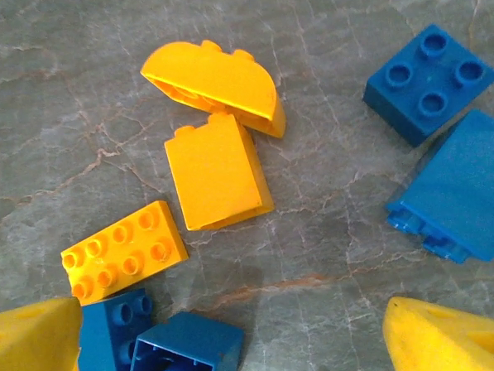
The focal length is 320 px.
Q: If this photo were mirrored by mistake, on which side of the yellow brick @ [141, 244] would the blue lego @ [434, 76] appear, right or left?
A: left
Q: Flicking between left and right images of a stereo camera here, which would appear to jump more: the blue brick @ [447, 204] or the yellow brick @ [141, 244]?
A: the blue brick
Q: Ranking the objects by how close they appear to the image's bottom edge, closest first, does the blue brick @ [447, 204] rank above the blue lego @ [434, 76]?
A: yes
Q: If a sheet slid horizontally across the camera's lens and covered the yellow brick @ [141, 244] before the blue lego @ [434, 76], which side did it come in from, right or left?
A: left
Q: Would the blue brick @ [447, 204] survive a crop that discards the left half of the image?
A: yes
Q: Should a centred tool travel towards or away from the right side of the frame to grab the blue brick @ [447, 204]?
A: towards
